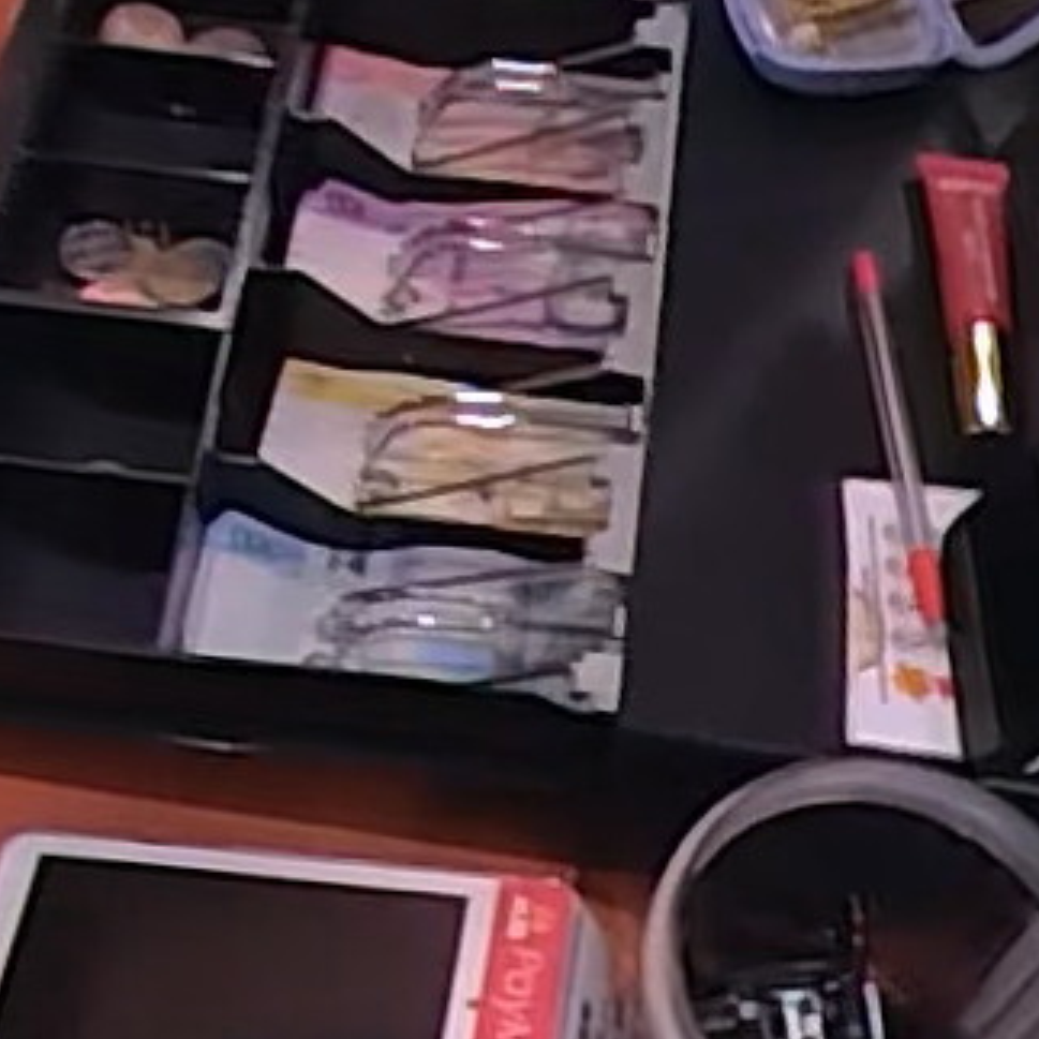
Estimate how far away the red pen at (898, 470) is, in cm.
56.5
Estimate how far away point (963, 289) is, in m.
0.59
